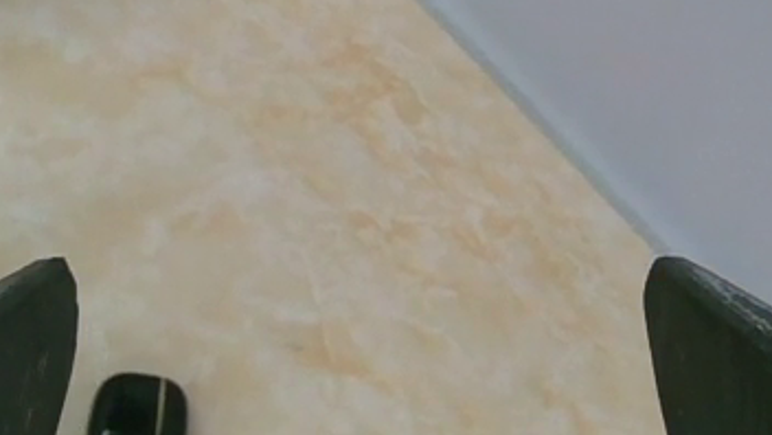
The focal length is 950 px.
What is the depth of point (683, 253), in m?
0.678
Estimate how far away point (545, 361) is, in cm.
56.8
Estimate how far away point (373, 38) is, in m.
0.673
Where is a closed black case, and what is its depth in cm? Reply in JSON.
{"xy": [139, 431], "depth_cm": 42.6}
